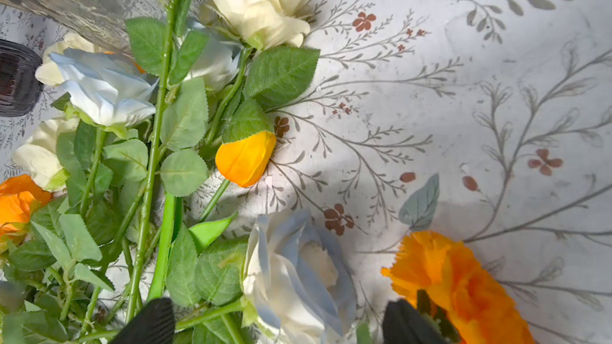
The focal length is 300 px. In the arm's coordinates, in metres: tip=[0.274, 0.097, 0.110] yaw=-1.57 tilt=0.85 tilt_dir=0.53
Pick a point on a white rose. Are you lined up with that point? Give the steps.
White rose: pixel (295, 275)
Going straight down, the gripper lands at: (367, 271)
Gap right in the image ≈ -0.022 m
Gap up in the image ≈ 0.003 m
Image right, in the arm's axes = (cos(yaw), sin(yaw)) = (cos(-1.57), sin(-1.57)) = (0.001, -1.000)
Image up, in the arm's axes = (-sin(yaw), cos(yaw)) = (1.000, 0.001)
Move = gap right × image right + gap up × image up = -0.022 × (0.001, -1.000) + 0.003 × (1.000, 0.001) = (0.003, 0.022) m
Target = tip + move = (0.274, 0.097) + (0.003, 0.022) = (0.277, 0.119) m
Distance to move = √(0.003² + 0.022²) = 0.022 m
Lined up (within 0.02 m)? 0.022 ≥ 0.02, so no
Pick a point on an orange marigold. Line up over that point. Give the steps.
Orange marigold: pixel (470, 299)
Going straight down, the gripper lands at: (367, 271)
Gap right in the image ≈ 0.051 m
Gap up in the image ≈ 0.000 m
Image right, in the arm's axes = (cos(yaw), sin(yaw)) = (cos(-1.57), sin(-1.57)) = (0.001, -1.000)
Image up, in the arm's axes = (-sin(yaw), cos(yaw)) = (1.000, 0.001)
Move = gap right × image right + gap up × image up = 0.051 × (0.001, -1.000) + 0.000 × (1.000, 0.001) = (0.000, -0.051) m
Target = tip + move = (0.274, 0.097) + (0.000, -0.051) = (0.274, 0.046) m
Distance to move = √(0.000² + (-0.051)²) = 0.051 m
Lined up already (within 0.02 m)? 0.051 ≥ 0.02, so no
